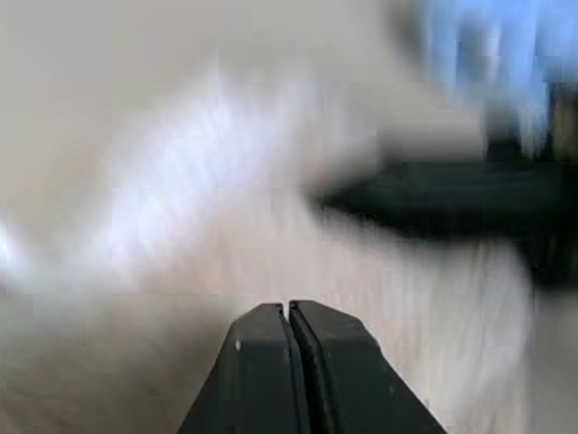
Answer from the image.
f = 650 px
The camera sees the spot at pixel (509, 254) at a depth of 19.4cm.
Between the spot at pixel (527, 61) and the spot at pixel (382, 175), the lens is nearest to the spot at pixel (382, 175).
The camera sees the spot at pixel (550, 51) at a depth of 38.3cm.
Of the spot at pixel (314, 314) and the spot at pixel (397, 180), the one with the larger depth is the spot at pixel (397, 180).
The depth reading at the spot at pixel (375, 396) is 6.9cm.
